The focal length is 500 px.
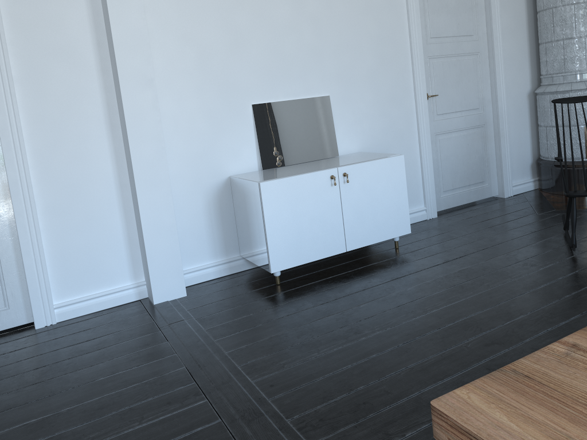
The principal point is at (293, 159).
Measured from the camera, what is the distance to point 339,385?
85.4 inches

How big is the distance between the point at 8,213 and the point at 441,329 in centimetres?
264

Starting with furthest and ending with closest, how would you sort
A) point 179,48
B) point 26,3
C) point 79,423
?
point 179,48
point 26,3
point 79,423

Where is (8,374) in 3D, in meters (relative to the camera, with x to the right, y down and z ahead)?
(-1.47, 1.11, 2.61)

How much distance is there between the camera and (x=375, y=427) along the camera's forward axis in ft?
6.13

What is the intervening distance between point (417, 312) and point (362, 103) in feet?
6.61

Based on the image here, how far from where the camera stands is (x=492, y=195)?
17.0 ft

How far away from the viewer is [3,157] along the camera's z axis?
10.2 feet

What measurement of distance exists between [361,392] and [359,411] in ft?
0.43

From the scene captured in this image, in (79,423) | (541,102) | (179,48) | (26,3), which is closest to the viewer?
(79,423)

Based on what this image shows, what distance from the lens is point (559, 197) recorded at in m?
4.91

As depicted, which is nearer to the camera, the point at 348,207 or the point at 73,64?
the point at 73,64

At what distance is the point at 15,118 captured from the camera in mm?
3070

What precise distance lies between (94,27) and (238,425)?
2.55m

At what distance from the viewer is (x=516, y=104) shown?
520 cm

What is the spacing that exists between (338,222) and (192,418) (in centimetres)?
179

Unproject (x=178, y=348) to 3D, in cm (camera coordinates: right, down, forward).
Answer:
(-61, 100, 269)

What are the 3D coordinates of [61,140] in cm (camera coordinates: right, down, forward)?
(-148, -12, 322)

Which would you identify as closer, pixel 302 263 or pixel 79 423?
pixel 79 423

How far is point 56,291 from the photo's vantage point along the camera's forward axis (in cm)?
325

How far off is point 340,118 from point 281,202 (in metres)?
1.16

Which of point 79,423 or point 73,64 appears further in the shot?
point 73,64

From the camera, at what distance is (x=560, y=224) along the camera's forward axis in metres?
4.06
